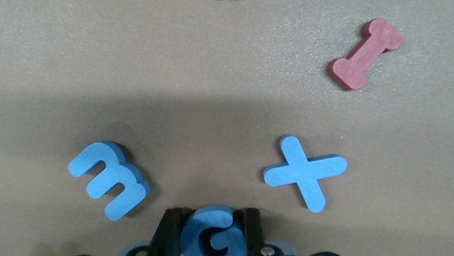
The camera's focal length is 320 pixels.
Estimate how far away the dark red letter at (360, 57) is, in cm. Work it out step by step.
Real size: about 3.3 cm
Opposite edges: (338, 82), (391, 25)
Size in pixels = sqrt((391 - 338)^2 + (82 - 25)^2) = 78 px
Depth = focal length * real size / size in pixels = 320 * 3.3 / 78 = 13.5 cm
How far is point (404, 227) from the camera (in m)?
0.149
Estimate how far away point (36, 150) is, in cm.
15.9
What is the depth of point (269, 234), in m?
0.153
